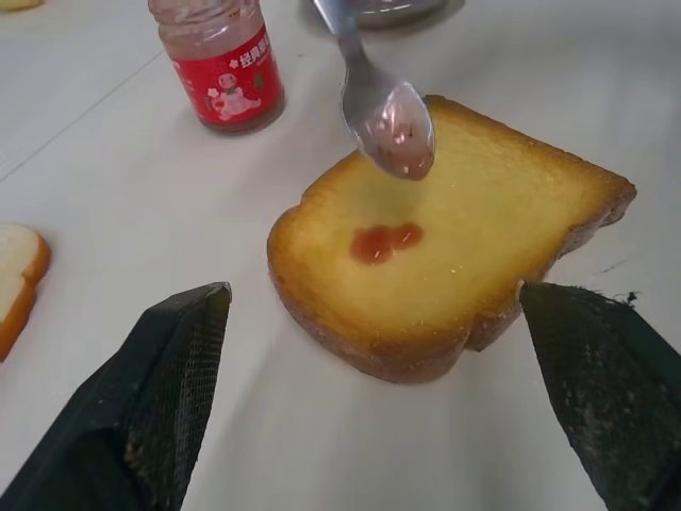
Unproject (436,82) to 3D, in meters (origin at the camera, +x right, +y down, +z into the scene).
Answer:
(0.062, -0.112, 0.258)

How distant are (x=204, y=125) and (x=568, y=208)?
0.691 ft

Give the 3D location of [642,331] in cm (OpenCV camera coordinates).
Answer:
(4.8, 1.1, 6.6)

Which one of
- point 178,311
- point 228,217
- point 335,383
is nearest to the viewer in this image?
point 178,311

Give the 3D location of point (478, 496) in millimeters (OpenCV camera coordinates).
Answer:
(43, 71, 125)

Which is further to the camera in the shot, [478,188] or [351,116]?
[478,188]

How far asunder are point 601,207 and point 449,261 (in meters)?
0.065

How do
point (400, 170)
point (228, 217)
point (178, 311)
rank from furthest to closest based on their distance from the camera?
point (228, 217) > point (400, 170) > point (178, 311)

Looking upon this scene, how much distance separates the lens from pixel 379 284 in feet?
0.506

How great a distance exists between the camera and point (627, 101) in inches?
8.72

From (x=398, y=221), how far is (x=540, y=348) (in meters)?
0.088

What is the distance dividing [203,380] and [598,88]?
0.258 m

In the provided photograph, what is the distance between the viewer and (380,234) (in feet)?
0.549

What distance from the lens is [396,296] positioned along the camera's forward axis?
0.150 metres

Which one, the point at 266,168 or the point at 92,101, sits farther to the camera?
the point at 92,101

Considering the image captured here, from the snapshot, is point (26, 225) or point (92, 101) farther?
point (92, 101)

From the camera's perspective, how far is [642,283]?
0.163m

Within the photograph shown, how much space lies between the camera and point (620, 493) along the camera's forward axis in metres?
0.066

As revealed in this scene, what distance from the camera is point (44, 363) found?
0.602 feet

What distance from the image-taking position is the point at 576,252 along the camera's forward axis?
0.176m

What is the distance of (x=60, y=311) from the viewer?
0.199 m

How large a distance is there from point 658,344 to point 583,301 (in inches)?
0.56

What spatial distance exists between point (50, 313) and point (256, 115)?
15.3cm
